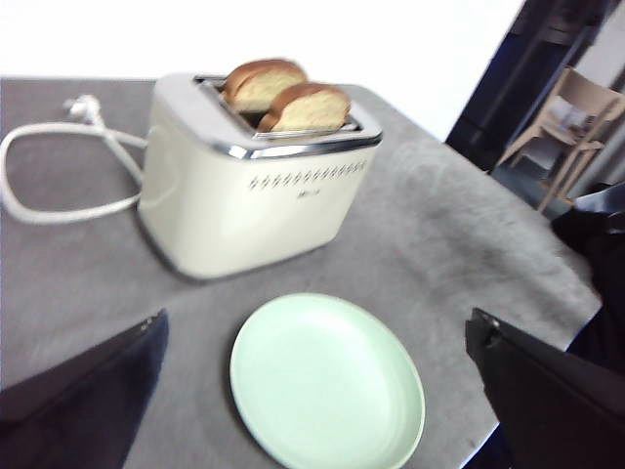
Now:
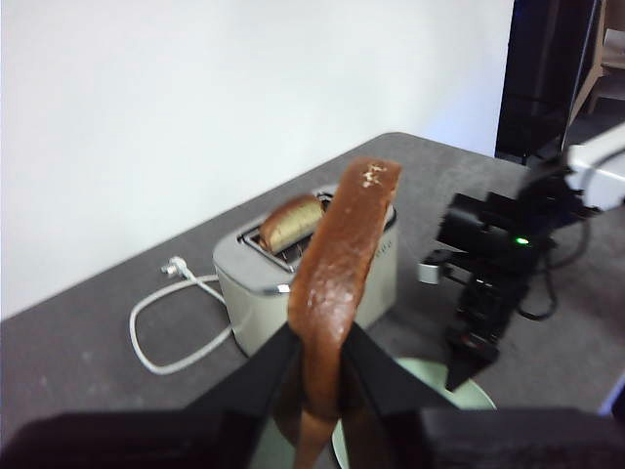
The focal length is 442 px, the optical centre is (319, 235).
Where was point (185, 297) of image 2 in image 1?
[84, 146]
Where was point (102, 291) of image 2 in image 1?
out of view
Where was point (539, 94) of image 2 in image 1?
[482, 129]
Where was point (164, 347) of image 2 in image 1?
[38, 190]
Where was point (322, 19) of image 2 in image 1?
out of view
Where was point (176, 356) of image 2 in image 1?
[50, 206]
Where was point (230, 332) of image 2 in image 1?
[133, 204]
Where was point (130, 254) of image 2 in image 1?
[26, 74]
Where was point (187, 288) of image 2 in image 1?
[90, 137]
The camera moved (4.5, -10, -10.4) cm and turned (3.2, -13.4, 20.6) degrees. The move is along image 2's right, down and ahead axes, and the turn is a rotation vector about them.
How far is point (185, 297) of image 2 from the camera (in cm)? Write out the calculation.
In image 1: (84, 146)
Lens distortion: small
Without the rotation = (84, 146) rotated by (-3.2, 13.4, -20.6) degrees = (193, 240)
Disparity in y = 240 - 297 = -57 px
Pixels from centre = 240 - 235 = 5 px
Depth = (focal length * move down - pixels from centre * move ahead) / disparity = (442 * (-10) - 5 * (-10.4)) / (-57) = (-4420 - (-52)) / (-57) = -4368 / (-57) = 76.6 cm
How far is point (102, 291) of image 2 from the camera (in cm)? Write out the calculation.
In image 1: out of view, so can't triangulate
Estimated depth: about 81.0 cm
